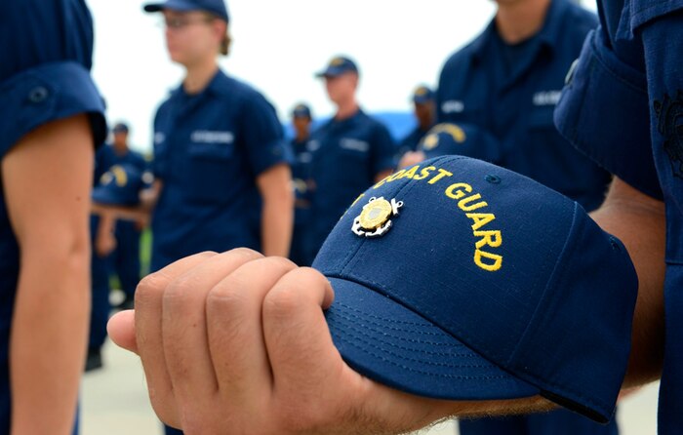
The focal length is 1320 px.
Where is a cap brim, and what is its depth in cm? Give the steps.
Pixel: (411, 349)
Opposite edges: (327, 310), (536, 394)
Size in the image = √((536 - 327)² + (394 - 310)²) = 225 px
True size ≈ 14.2 cm
Depth = focal length · true size / size in the image = 1320 · 14.2 / 225 = 83.3 cm
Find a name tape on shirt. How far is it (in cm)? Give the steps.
Pixel: (212, 137)
Opposite edges: (190, 137), (234, 138)
Size in the image = √((234 - 190)² + (138 - 137)²) = 44 px
True size ≈ 9.4 cm
Depth = focal length · true size / size in the image = 1320 · 9.4 / 44 = 282.0 cm
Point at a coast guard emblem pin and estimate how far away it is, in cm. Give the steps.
Pixel: (376, 217)
Opposite edges: (355, 233), (402, 201)
Size in the image = √((402 - 355)² + (233 - 201)²) = 57 px
True size ≈ 3.9 cm
Depth = focal length · true size / size in the image = 1320 · 3.9 / 57 = 90.3 cm
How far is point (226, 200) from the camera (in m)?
2.855
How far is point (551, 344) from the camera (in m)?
0.856
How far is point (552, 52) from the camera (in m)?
2.032
